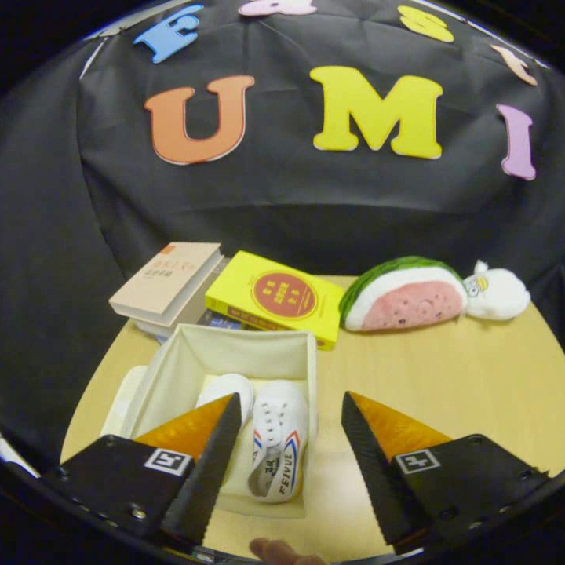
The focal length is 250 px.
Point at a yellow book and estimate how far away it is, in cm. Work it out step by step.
Position in the image: (262, 293)
Edge pixels: (217, 278), (339, 320)
Size in the image = sqrt((339 - 217)**2 + (320 - 278)**2) = 129 px
True size ~ 21.1 cm
Distance = focal length * true size / size in the image = 250 * 21.1 / 129 = 40.9 cm
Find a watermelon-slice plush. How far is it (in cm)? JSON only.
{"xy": [408, 293], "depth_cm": 36.1}
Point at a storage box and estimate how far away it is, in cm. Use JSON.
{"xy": [202, 354], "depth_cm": 29.9}
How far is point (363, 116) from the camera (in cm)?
43.5
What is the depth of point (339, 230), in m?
0.614
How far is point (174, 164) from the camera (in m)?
0.512
